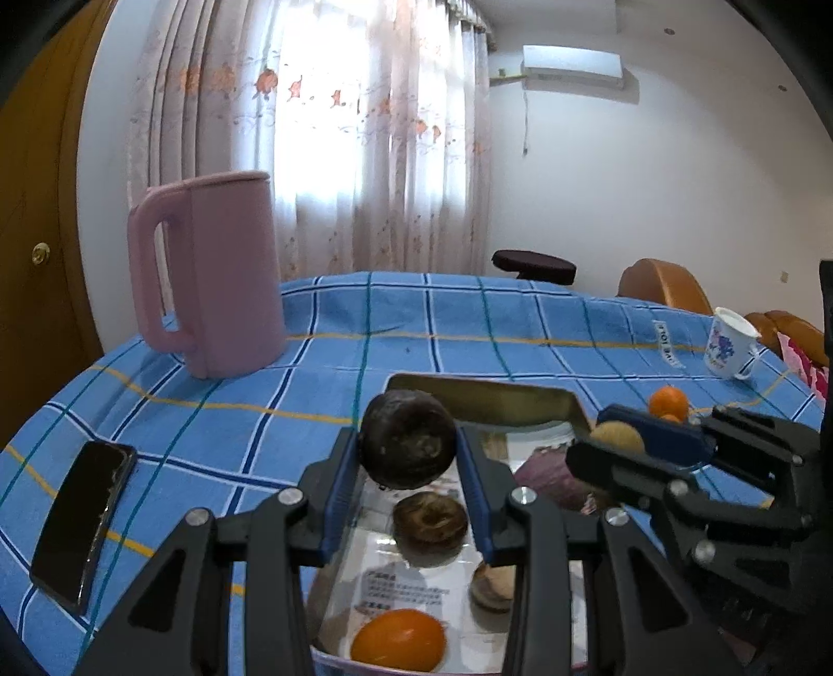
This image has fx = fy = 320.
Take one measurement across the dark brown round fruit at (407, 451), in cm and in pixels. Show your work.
Real span: about 3.8 cm
Endpoints: (407, 389), (407, 489)
Apparent span = 489 - 389 = 100 px
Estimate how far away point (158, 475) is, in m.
0.174
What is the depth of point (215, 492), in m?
0.173
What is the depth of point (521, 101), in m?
1.832
